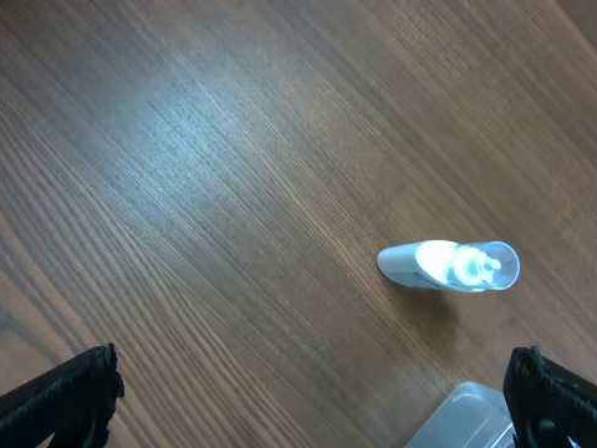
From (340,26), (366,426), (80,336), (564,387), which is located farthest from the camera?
(340,26)

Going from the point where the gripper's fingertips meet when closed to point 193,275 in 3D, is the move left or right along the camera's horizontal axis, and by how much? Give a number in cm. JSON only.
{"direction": "left", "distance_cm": 9.2}

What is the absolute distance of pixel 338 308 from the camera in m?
0.36

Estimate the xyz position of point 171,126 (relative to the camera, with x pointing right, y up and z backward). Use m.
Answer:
(-0.111, 0.086, -0.359)

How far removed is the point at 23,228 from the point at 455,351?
39.0 centimetres

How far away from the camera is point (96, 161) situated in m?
0.35

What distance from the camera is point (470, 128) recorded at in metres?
0.40

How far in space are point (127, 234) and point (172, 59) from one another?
0.16 metres

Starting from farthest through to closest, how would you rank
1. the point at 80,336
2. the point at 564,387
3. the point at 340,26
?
1. the point at 340,26
2. the point at 80,336
3. the point at 564,387

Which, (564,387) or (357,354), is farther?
(357,354)

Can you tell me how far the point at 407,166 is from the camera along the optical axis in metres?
0.39

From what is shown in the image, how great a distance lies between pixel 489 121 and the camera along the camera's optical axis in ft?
1.34

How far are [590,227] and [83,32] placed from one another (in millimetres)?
526

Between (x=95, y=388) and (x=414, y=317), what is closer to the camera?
(x=95, y=388)

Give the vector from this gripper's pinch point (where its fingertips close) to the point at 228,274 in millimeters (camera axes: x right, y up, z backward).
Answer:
(-63, -10, -256)

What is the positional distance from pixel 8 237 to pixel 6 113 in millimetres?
103

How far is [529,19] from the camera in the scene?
429mm

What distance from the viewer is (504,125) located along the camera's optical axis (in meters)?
0.41

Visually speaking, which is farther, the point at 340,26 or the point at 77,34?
the point at 340,26

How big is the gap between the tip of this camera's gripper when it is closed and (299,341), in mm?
267

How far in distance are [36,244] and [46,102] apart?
0.393 feet

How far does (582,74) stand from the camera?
43.1cm

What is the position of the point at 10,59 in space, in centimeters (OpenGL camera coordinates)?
(-24.2, 13.9, -34.7)

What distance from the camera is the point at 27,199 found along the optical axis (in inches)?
13.24

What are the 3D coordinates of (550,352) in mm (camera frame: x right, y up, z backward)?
(250, -127, -386)

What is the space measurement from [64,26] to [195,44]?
0.11 m

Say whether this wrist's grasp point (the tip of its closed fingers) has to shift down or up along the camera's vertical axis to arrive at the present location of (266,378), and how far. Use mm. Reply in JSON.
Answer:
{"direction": "down", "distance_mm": 98}
